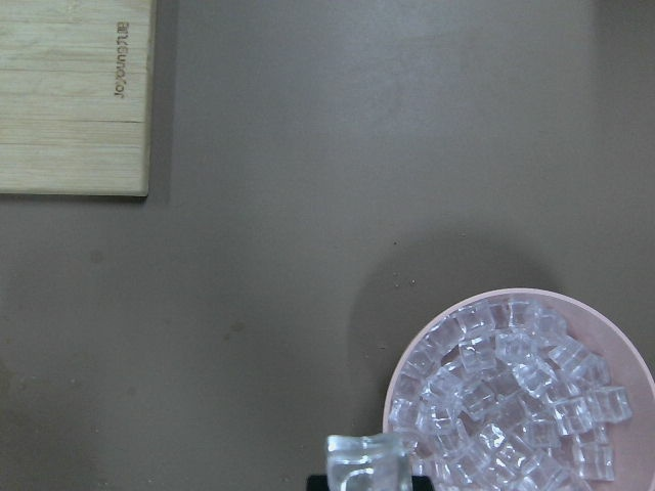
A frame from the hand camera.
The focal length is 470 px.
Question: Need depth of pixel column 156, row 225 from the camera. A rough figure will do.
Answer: 43 centimetres.

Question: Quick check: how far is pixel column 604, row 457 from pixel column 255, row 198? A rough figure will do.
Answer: 35 centimetres.

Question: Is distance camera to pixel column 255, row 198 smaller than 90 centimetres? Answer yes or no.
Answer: Yes.

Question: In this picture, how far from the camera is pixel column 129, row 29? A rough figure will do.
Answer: 43 centimetres.

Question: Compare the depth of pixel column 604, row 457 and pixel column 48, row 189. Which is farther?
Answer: Pixel column 48, row 189.

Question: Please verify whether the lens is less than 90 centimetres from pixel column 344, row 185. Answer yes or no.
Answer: Yes.

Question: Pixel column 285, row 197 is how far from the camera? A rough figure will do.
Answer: 43 centimetres.

